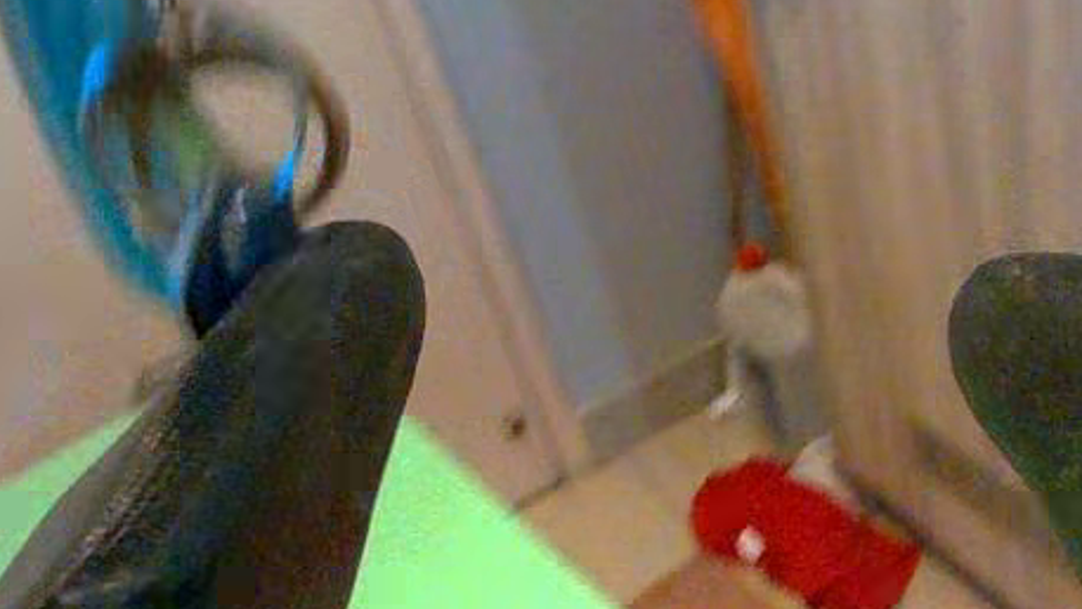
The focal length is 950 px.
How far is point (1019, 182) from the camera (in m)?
0.625
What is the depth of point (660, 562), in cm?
109.8
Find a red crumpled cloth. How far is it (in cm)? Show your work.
Position in the image: (806, 539)
Endpoints: (702, 484), (903, 596)
Size in the image = √((903 − 702)² + (596 − 484)²) = 230 px
Real size ≈ 26.5 cm
Distance = focal length × real size / size in the image = 950 × 26.5 / 230 = 109.5 cm
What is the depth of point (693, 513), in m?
1.129
